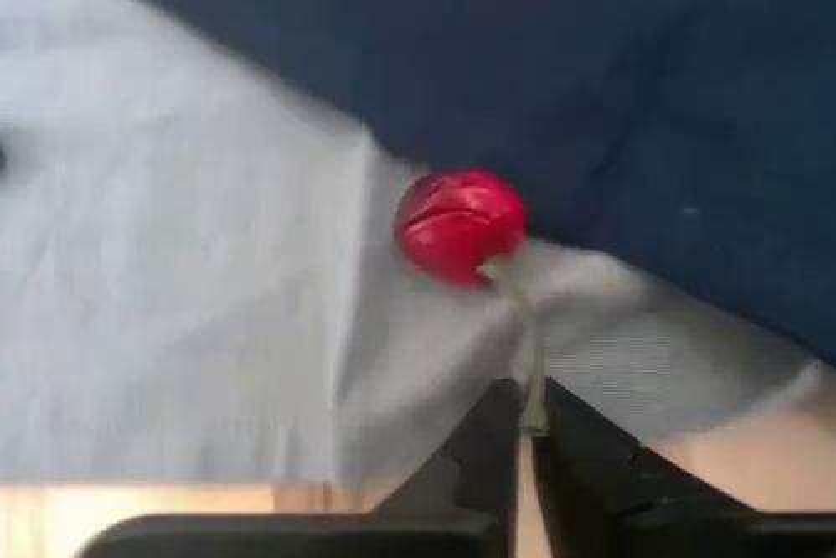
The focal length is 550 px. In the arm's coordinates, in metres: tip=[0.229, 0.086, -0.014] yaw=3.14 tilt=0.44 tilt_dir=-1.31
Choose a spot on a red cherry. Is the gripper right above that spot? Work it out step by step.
Red cherry: at (459, 223)
Where the gripper would land: (524, 397)
Error right in the image ≈ -0.010 m
Error up in the image ≈ 0.032 m
Image right, in the arm's axes = (cos(yaw), sin(yaw)) = (cos(3.14), sin(3.14)) = (-1.000, 0.002)
Image up, in the arm's axes = (-sin(yaw), cos(yaw)) = (-0.002, -1.000)
Move = error right * image right + error up * image up = -0.010 * (-1.000, 0.002) + 0.032 * (-0.002, -1.000) = (0.010, -0.032) m
Target = tip + move = (0.229, 0.086) + (0.010, -0.032) = (0.239, 0.054) m
Length of the move = sqrt(0.010^2 + (-0.032)^2) = 0.034 m
Lined up (within 0.02 m)? 0.034 >= 0.02, so no
